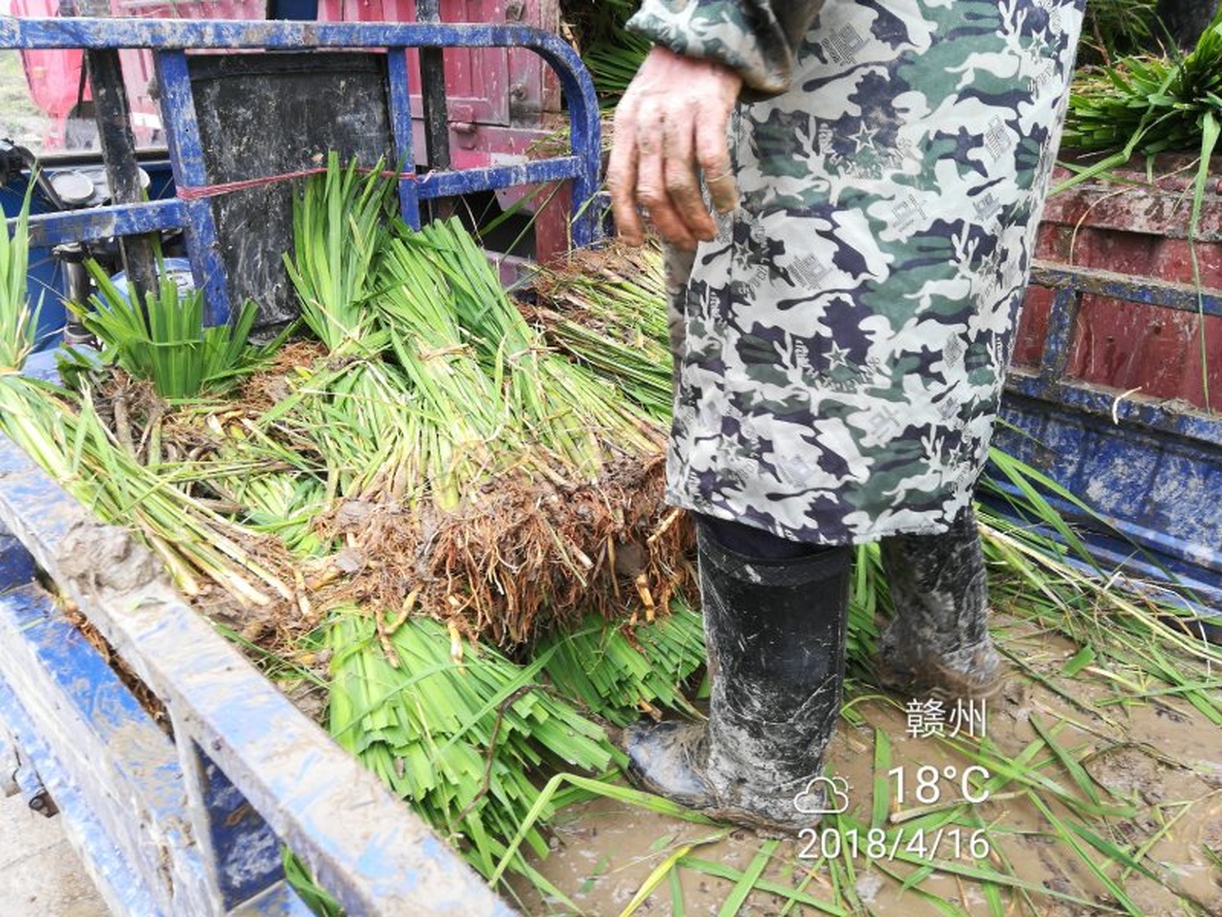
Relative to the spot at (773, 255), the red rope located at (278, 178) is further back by 2.3 ft.
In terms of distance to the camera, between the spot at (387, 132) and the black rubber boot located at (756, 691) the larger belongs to the spot at (387, 132).
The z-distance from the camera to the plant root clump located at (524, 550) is 5.0 ft.
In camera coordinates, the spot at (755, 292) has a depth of 4.0 ft.
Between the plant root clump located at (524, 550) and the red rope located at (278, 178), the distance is 2.5 ft.
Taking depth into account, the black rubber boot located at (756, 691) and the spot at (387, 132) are 3.7 ft apart.
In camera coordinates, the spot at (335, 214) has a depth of 6.3 ft.
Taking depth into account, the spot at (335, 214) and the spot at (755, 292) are 3.0 ft apart.
